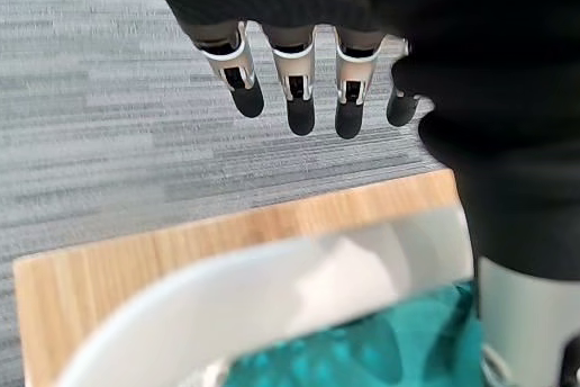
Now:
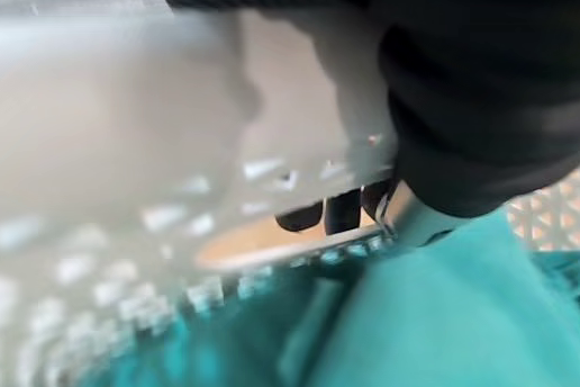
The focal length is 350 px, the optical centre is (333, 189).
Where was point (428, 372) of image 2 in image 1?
out of view
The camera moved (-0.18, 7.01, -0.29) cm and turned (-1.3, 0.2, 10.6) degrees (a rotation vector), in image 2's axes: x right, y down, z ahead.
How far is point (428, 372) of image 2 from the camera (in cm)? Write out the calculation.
In image 1: out of view, so can't triangulate
Estimated depth ~ 10.7 cm
